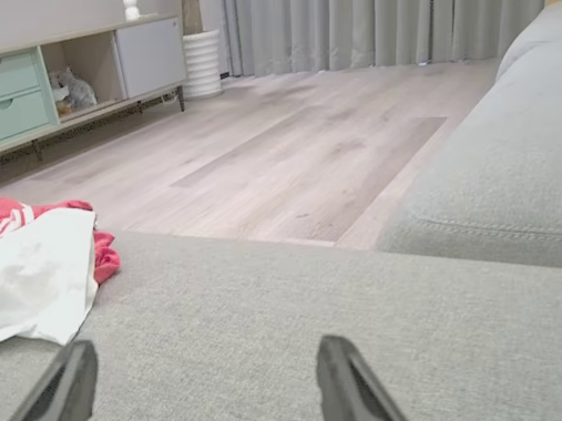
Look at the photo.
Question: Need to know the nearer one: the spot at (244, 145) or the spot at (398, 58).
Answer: the spot at (244, 145)

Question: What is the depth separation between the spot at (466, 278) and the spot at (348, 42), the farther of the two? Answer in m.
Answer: 3.44 m

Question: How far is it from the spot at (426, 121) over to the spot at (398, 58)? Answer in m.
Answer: 1.53 m

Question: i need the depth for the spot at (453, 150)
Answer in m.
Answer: 0.73 m

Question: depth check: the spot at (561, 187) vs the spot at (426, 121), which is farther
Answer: the spot at (426, 121)

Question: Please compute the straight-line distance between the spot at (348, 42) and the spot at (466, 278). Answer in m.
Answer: 3.61 m

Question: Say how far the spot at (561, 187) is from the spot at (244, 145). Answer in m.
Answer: 1.83 m

